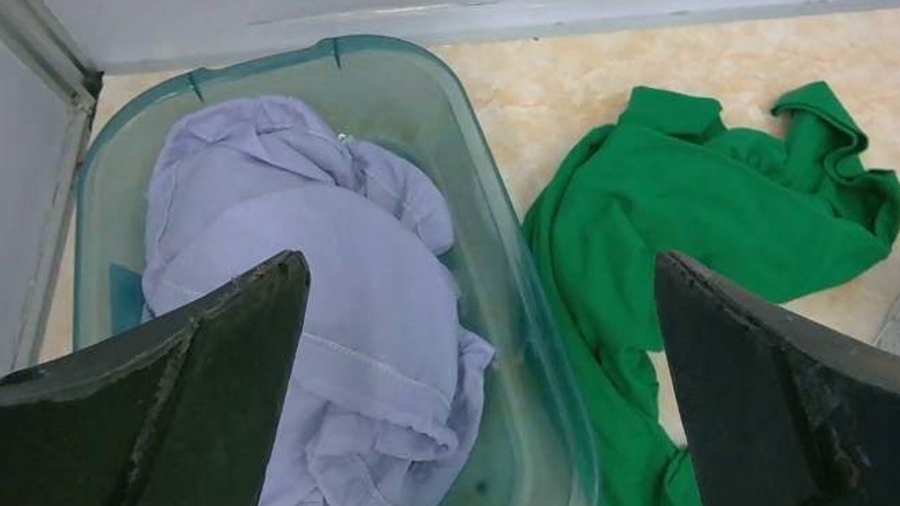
(1) Forward gap along the gripper's axis between gripper tips and the translucent teal bin at (386,94)? (in inches) Roughly is fine.
Solution: Approx. 10 inches.
(2) Does the translucent teal bin at (386,94) appear on the left or right relative to the tool tip?
Solution: Left.
(3) The green cloth at (771,206): how far in front of the fingers, along the direction the hand points? (in inches) Roughly is fine.
Solution: Approx. 7 inches.
(4) My fingers vs the green cloth at (771,206): how far apart, left to right? (in inches) Roughly is fine.
Solution: 8 inches to the right.
